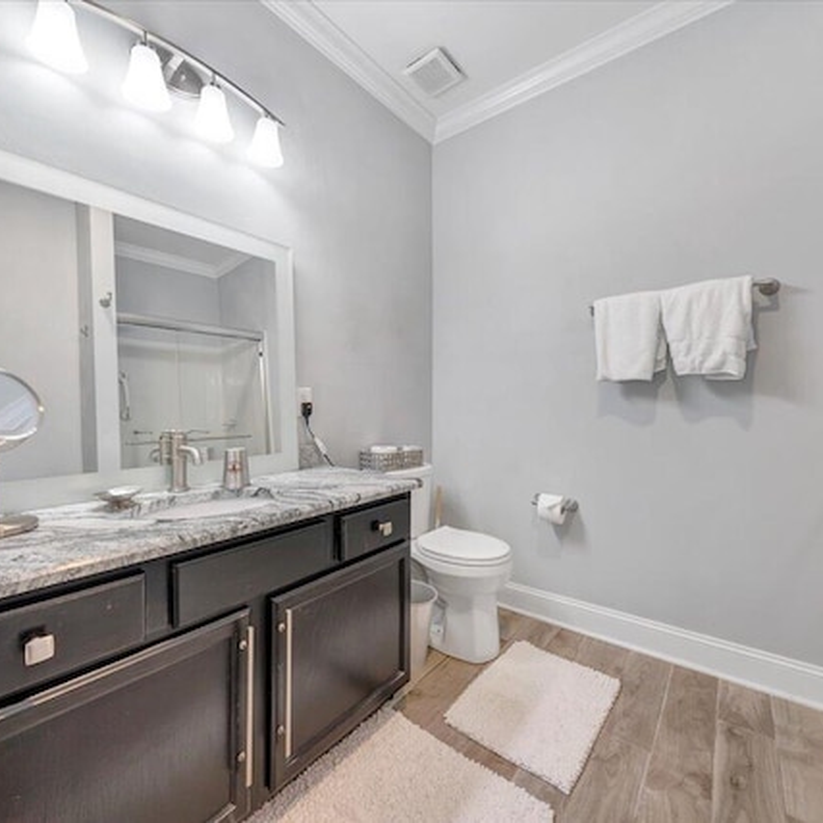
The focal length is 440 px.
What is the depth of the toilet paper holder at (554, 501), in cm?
209.6
